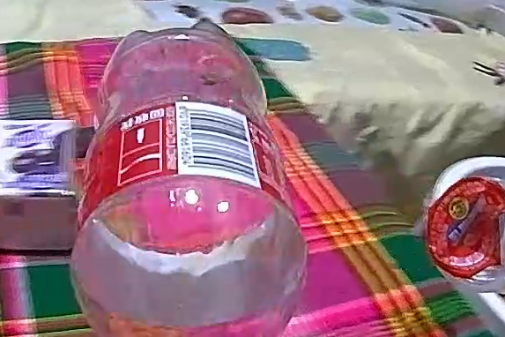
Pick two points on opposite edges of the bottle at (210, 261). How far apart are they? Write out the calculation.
True size: about 5.4 cm
Endpoints: (78, 297), (303, 236)
Size in pixels = sqrt((303 - 78)^2 + (297 - 236)^2) = 233 px
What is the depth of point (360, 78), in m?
0.685
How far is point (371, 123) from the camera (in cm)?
66.0
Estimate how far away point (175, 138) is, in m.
0.130
